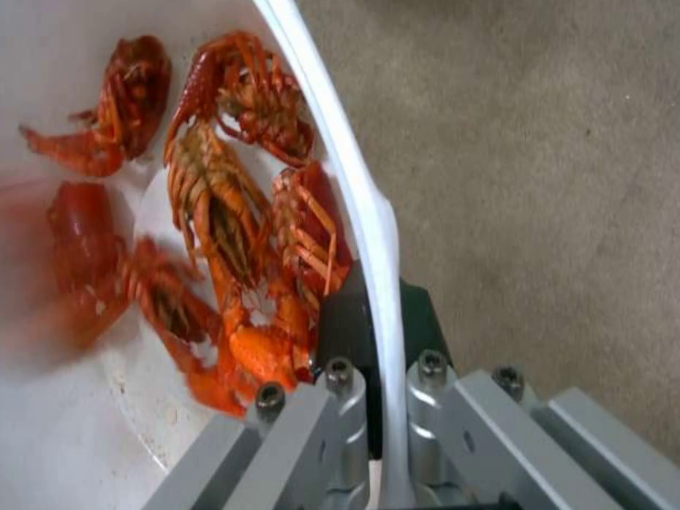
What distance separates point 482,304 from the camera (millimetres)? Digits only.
693
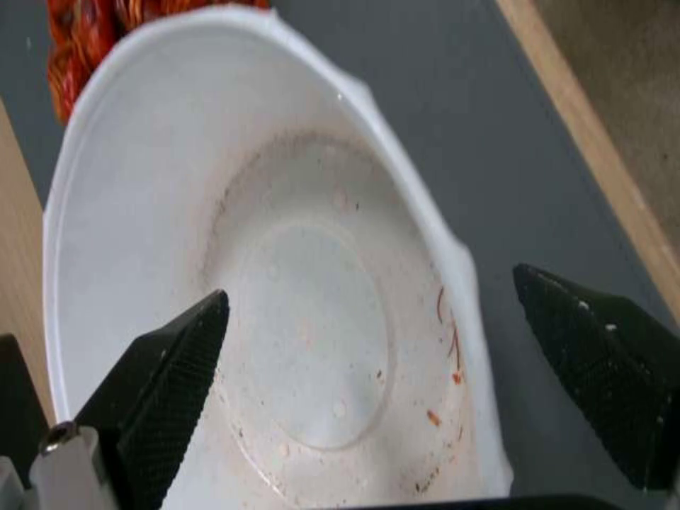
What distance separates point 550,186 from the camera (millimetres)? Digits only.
170
